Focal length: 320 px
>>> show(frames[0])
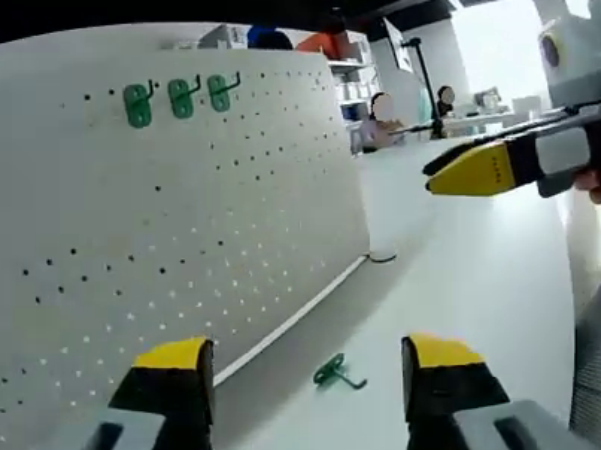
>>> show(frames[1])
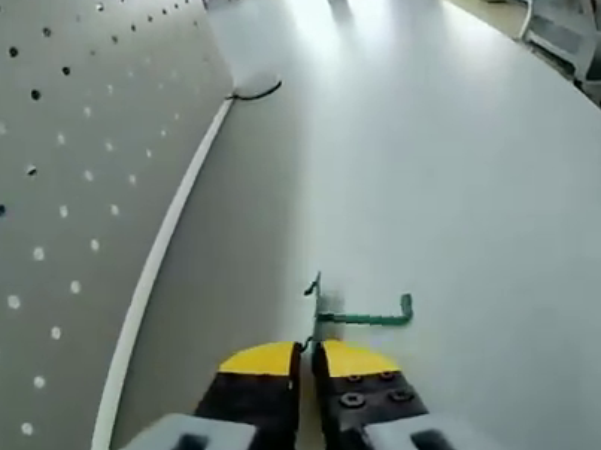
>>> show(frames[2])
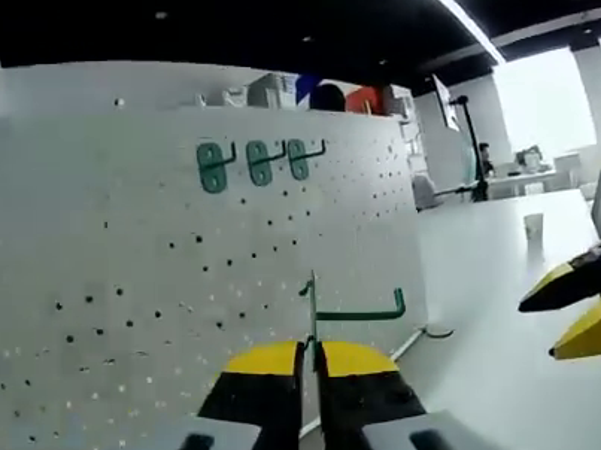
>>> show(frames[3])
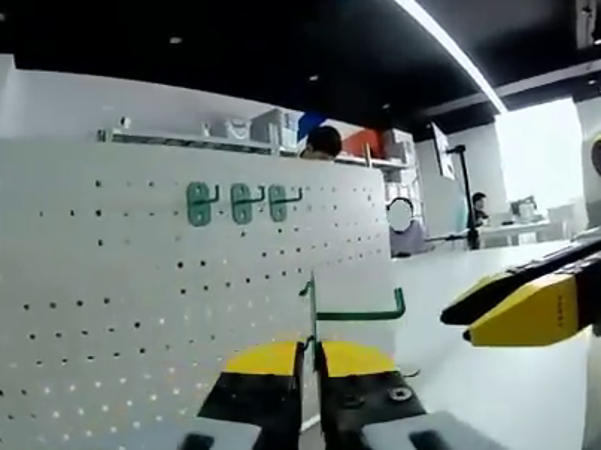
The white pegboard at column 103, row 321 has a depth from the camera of 22.9 cm.
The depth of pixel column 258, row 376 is 8.3 cm.
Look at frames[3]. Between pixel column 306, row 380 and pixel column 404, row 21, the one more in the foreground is pixel column 306, row 380.
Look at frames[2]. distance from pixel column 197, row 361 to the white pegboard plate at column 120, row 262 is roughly 10.7 cm
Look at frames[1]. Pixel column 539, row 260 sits 11.7 cm from the camera.
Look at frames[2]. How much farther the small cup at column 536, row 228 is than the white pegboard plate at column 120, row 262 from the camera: 53.6 cm.
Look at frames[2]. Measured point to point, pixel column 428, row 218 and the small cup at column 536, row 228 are 97.2 cm apart.
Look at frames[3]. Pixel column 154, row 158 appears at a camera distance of 27.1 cm.
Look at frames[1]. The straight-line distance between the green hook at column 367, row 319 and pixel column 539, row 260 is 8.7 cm.
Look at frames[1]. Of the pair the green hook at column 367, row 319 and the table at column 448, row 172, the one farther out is the table.
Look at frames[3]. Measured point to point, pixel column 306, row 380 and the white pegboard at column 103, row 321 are 26.5 cm apart.
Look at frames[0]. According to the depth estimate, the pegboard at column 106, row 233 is 24.7 cm from the camera.
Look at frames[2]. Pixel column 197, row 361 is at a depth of 24.7 cm.
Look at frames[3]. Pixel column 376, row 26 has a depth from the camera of 253.9 cm.
